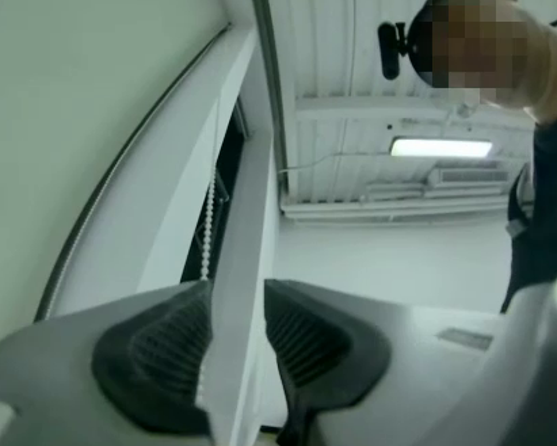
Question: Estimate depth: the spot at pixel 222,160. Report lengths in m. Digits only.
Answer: 1.34

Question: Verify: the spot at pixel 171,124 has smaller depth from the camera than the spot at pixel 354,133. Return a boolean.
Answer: True

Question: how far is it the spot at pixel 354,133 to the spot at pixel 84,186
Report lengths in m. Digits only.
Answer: 2.02

